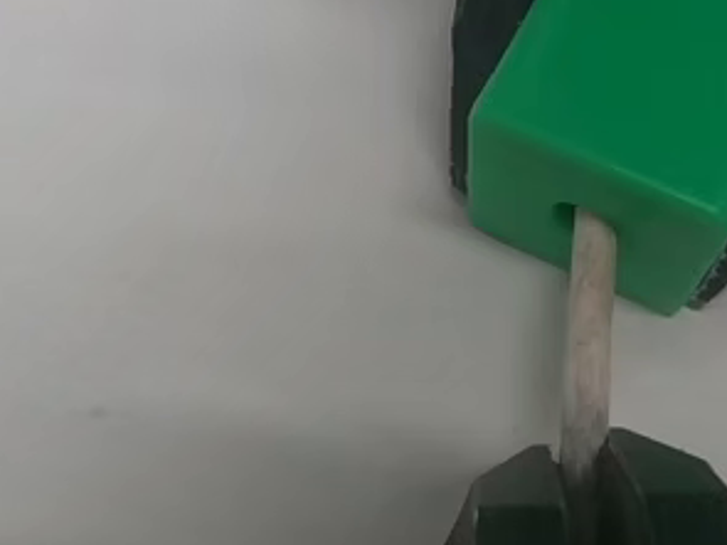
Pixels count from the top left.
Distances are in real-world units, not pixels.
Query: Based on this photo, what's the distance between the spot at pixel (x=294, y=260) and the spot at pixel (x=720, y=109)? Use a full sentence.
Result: Between the spot at pixel (x=294, y=260) and the spot at pixel (x=720, y=109), the distance is 5.4 cm.
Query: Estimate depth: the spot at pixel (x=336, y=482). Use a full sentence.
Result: The range from the camera to the spot at pixel (x=336, y=482) is 11.0 cm.
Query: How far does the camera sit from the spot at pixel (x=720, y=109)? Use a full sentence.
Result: Seen from the camera, the spot at pixel (x=720, y=109) lies at a depth of 9.8 cm.
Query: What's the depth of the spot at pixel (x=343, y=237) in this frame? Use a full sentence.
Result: From where the picture was taken, the spot at pixel (x=343, y=237) is about 12.4 cm away.
